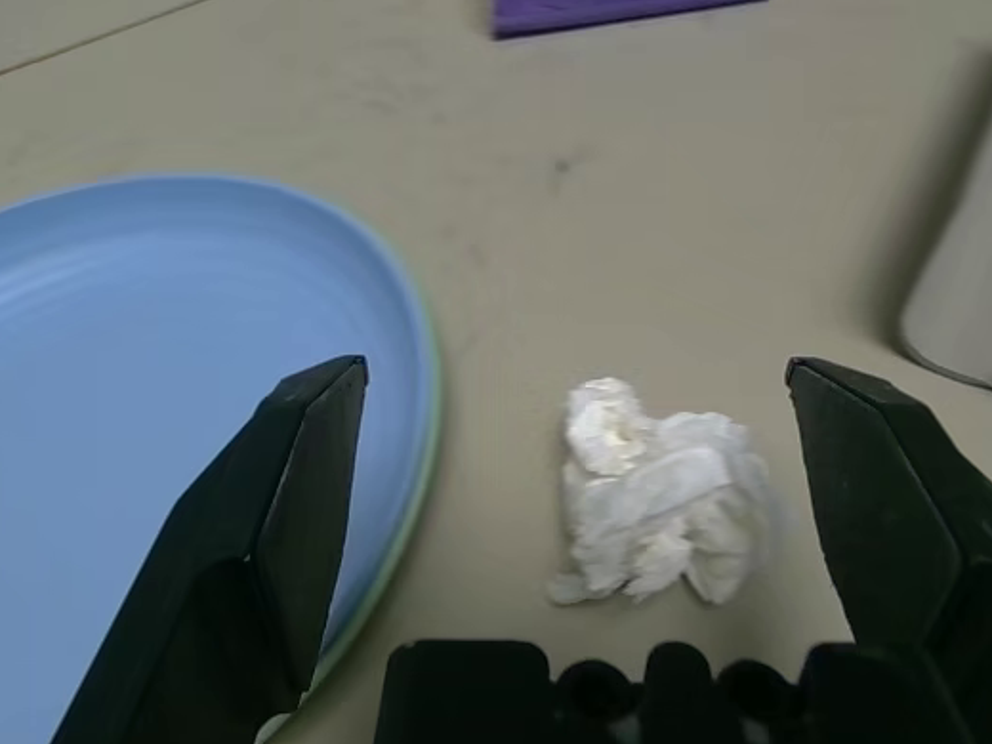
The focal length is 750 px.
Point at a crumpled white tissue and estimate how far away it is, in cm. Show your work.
Pixel: (657, 493)
Endpoints: (561, 489), (770, 509)
Apparent size = sqrt((770 - 561)^2 + (509 - 489)^2) = 210 px
Actual size ≈ 4.5 cm
Depth = focal length * actual size / apparent size = 750 * 4.5 / 210 = 16.1 cm
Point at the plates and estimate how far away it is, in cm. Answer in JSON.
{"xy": [105, 376], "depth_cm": 21.1}
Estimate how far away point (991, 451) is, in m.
0.177
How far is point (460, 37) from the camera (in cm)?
32.3
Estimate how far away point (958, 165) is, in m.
0.240
